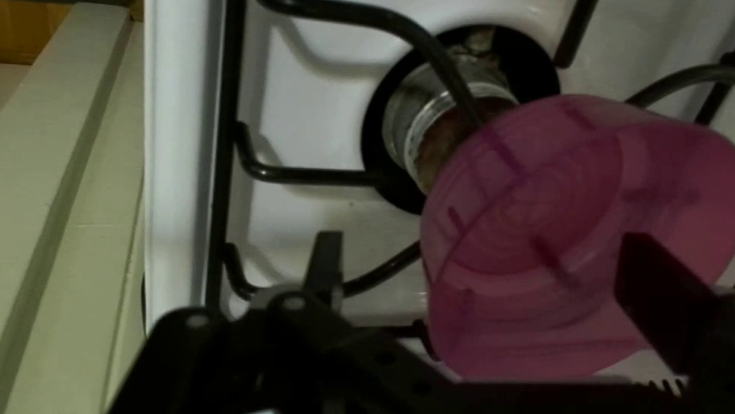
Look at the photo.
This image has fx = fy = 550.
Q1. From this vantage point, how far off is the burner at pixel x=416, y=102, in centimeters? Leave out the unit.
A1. 24.8

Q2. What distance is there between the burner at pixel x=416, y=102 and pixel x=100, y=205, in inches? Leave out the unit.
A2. 15.9

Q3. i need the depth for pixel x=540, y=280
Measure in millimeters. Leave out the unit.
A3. 219

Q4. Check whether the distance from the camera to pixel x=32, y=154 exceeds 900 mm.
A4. no

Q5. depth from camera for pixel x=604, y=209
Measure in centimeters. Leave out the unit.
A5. 21.4

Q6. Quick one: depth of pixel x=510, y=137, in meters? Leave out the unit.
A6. 0.175

